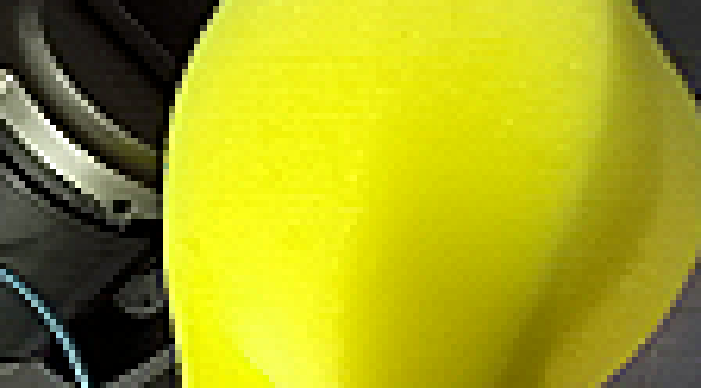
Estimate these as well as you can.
<question>Determine whether pixel 672,34 is positioned at a distance of less than 900 mm from the camera. True or false?</question>
<answer>True.</answer>
<question>Who's closer to the camera, pixel 9,122 or pixel 165,65?</question>
<answer>Should be pixel 9,122.</answer>
<question>Depth of pixel 34,128 from the viewer?</question>
<answer>The depth is 193 mm.</answer>
<question>Now find how far pixel 53,21 is from pixel 165,65.</question>
<answer>The distance is about 48 mm.</answer>
<question>Estimate the distance between the camera and pixel 53,21.</question>
<answer>Its depth is about 212 mm.</answer>
<question>camera to pixel 115,97 distance pls</question>
<answer>Looks like 216 mm.</answer>
